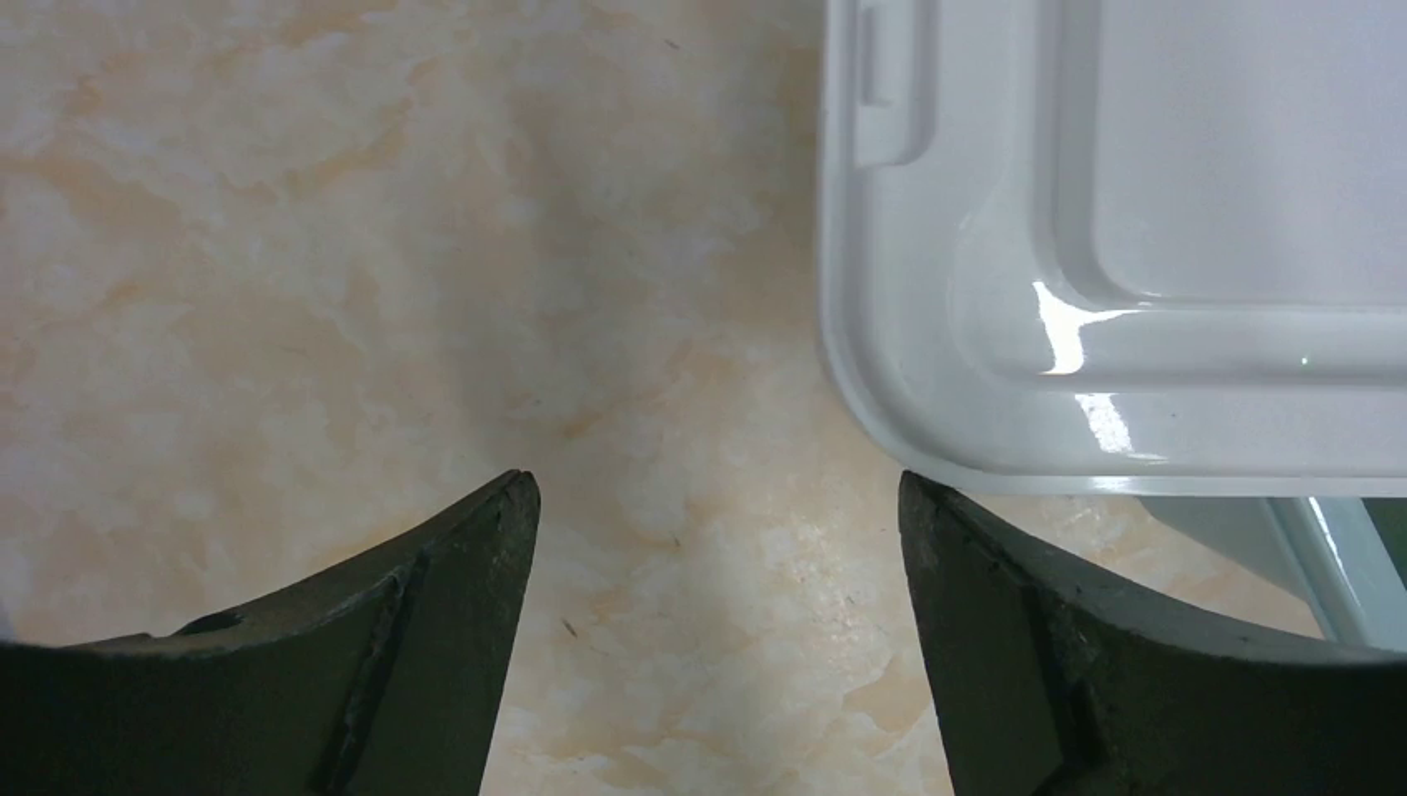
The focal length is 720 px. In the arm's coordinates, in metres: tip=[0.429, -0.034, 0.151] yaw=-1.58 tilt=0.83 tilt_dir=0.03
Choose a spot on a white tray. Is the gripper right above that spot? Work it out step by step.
White tray: pixel (1115, 166)
Spot straight below the gripper: (727, 434)
Gap right in the picture ~ 0.070 m
Gap up in the picture ~ 0.061 m
Picture right, in the arm's axes = (cos(yaw), sin(yaw)) = (cos(-1.58), sin(-1.58)) = (-0.009, -1.000)
Picture up, in the arm's axes = (-sin(yaw), cos(yaw)) = (1.000, -0.009)
Move = gap right * picture right + gap up * picture up = 0.070 * (-0.009, -1.000) + 0.061 * (1.000, -0.009) = (0.060, -0.071) m
Goal = tip + move = (0.429, -0.034) + (0.060, -0.071) = (0.489, -0.105) m
Distance to move = sqrt(0.060**2 + (-0.071)**2) = 0.093 m
Lined up (within 0.02 m)? 0.093 >= 0.02, so no
